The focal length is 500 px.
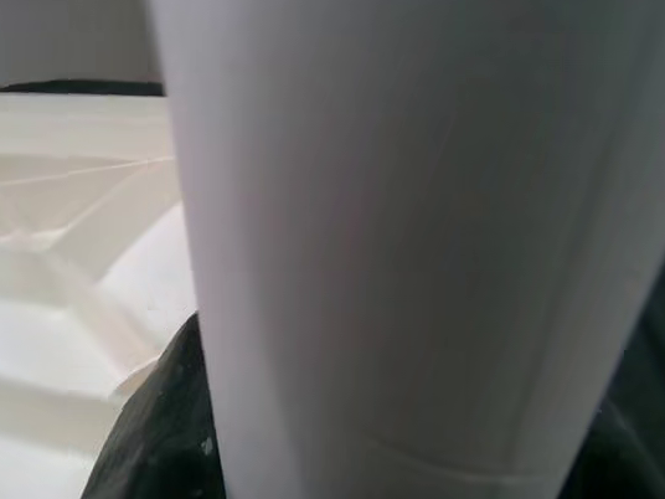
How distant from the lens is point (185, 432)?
0.060m

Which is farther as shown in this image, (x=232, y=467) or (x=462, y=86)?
(x=232, y=467)

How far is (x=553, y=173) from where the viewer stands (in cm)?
4.8

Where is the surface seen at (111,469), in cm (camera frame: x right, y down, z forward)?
(-2.6, 2.6, 5.8)

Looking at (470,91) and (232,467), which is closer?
(470,91)

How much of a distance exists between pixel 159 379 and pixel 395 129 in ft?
0.150

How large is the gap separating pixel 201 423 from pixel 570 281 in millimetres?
46

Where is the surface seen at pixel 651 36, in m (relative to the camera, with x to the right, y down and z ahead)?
(0.028, -0.019, 0.046)

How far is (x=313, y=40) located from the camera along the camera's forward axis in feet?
0.147

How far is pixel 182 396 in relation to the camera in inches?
2.52

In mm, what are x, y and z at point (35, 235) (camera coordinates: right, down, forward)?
(-145, -7, 237)

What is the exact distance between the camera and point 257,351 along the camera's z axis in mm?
61

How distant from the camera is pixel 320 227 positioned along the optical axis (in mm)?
52

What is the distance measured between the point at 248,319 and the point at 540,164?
36mm

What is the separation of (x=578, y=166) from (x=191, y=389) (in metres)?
0.052

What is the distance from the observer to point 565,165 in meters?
0.048

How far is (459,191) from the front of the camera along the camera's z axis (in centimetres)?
4.7

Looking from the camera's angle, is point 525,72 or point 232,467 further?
point 232,467

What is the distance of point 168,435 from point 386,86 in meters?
0.047

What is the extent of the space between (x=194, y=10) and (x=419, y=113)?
25mm

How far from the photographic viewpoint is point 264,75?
48 mm
